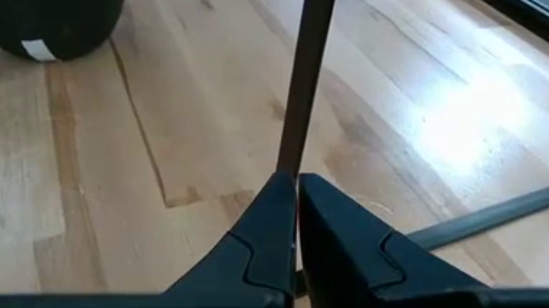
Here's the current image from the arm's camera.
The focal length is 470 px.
Find the depth of the point at column 489, row 226. Answer in a sentence. In camera coordinates, the point at column 489, row 226 has a depth of 24.1 centimeters.
Guess how far the point at column 356, row 179 is from the lens. Answer in a sentence. The point at column 356, row 179 is at a depth of 25.3 centimeters.
what's the real distance the point at column 51, row 196 to the point at column 489, row 226
Answer in a sentence. The actual distance between the point at column 51, row 196 and the point at column 489, row 226 is close to 21.3 centimeters.
So how far away from us is the point at column 19, row 274 in this picture? Answer in a sentence. From where the picture was taken, the point at column 19, row 274 is about 18.4 centimeters away.
